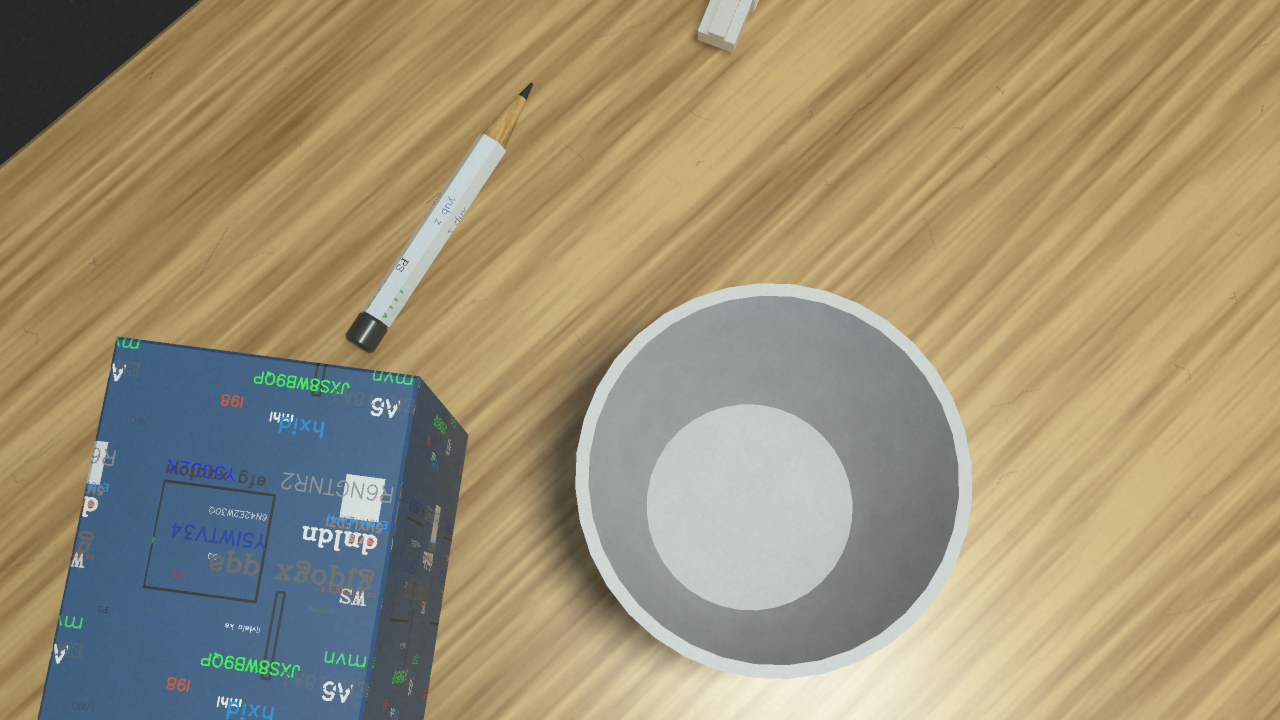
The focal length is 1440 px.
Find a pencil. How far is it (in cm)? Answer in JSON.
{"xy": [434, 229], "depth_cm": 41.1}
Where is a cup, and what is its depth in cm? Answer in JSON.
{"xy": [773, 481], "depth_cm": 40.2}
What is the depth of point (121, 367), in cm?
31.7
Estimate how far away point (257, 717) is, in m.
0.303
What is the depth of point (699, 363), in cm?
36.7
